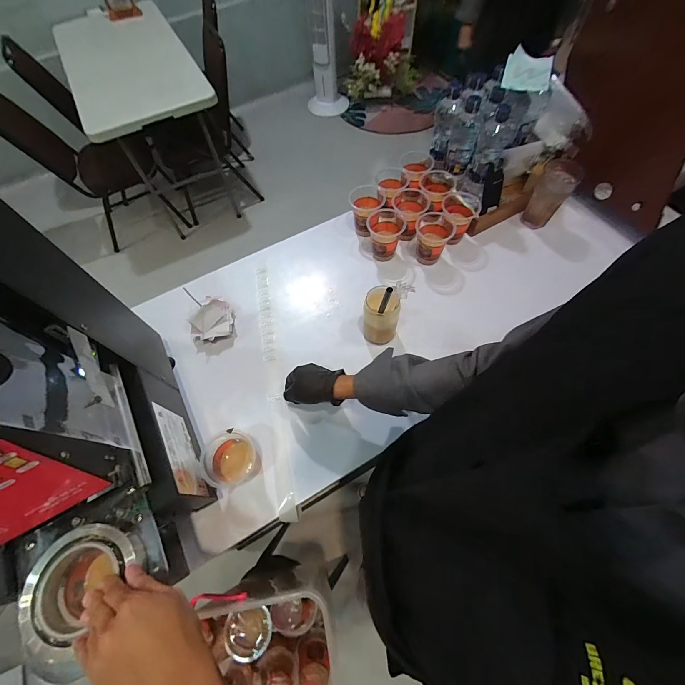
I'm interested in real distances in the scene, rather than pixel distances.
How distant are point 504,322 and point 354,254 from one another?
0.395 meters

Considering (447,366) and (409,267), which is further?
(409,267)

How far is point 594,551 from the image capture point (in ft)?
0.605

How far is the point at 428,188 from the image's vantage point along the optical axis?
2.697ft

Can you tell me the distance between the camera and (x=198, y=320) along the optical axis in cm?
70.6

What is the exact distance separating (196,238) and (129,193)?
1.374 feet

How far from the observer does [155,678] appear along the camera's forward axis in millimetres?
273

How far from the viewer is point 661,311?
241 millimetres

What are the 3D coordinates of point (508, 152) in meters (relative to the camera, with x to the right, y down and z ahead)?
(0.404, -0.462, 0.789)

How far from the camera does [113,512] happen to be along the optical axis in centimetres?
42.4

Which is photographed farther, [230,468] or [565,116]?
[565,116]

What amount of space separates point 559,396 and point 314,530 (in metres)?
1.294

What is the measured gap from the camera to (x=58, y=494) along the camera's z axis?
1.106ft

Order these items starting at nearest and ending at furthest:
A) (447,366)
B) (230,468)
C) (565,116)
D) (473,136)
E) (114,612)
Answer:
(114,612) → (447,366) → (230,468) → (473,136) → (565,116)

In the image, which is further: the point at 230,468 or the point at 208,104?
the point at 208,104

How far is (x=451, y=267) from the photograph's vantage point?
0.793m

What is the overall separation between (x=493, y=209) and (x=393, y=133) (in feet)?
6.174

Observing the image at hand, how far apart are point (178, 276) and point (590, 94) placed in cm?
222.3

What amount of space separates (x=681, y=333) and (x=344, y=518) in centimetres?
137.6

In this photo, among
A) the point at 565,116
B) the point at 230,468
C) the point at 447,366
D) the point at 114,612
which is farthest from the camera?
the point at 565,116

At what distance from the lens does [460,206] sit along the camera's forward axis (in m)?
0.793

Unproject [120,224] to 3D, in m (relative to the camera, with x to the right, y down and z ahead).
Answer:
(-1.472, -0.776, 2.119)

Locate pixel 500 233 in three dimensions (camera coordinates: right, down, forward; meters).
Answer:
(0.410, -0.282, 0.836)
